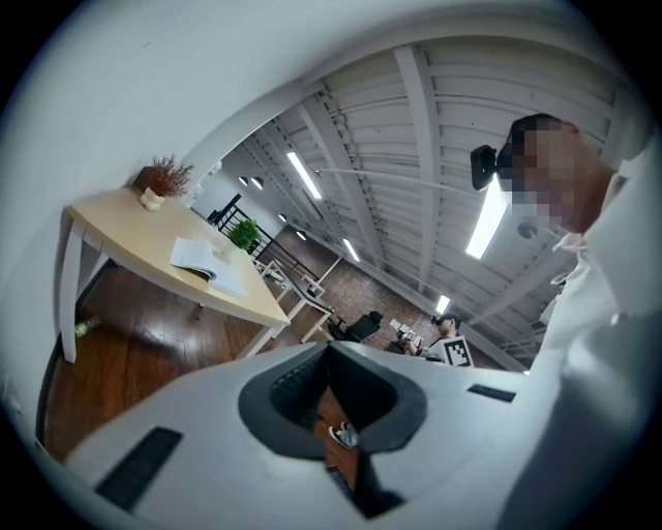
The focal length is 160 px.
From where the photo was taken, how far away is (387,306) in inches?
171.02

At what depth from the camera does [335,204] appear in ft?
13.92

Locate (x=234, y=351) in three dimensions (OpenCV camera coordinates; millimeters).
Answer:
(-867, 784, 1171)

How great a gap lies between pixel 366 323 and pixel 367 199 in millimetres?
2514

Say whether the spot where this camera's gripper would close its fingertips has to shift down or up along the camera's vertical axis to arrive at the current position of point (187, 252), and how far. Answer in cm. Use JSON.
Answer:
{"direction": "up", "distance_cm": 10.3}

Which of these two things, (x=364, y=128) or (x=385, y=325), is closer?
(x=364, y=128)

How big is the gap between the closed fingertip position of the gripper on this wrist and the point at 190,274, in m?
0.60

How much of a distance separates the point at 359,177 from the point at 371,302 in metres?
3.37

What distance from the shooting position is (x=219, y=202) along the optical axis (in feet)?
14.62

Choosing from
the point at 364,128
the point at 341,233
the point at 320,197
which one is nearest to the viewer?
the point at 364,128

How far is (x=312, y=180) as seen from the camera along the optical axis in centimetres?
298.6

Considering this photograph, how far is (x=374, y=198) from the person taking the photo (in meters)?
2.96

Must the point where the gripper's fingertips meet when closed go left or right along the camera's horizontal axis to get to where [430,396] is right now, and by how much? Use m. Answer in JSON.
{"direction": "right", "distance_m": 0.029}

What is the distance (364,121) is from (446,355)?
8.455 feet

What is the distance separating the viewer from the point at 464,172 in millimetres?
1314

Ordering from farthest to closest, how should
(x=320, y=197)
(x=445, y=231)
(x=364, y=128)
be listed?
(x=320, y=197) → (x=445, y=231) → (x=364, y=128)

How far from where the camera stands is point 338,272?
198.08 inches

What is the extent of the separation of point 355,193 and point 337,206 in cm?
139.4

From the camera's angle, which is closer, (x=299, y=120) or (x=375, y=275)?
(x=299, y=120)

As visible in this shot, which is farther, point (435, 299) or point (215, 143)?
point (435, 299)

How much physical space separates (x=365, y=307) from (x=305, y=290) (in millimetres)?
2753

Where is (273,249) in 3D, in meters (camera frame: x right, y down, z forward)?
(-1.847, -0.468, 4.876)

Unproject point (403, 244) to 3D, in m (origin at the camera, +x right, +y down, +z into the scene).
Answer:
(1.741, -0.468, 3.510)

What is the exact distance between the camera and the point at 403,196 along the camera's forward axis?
2391 millimetres

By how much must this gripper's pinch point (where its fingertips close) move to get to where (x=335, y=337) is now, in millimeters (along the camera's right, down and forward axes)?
(79, 1251, 2509)

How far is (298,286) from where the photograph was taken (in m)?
2.15

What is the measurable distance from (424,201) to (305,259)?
13.173 feet
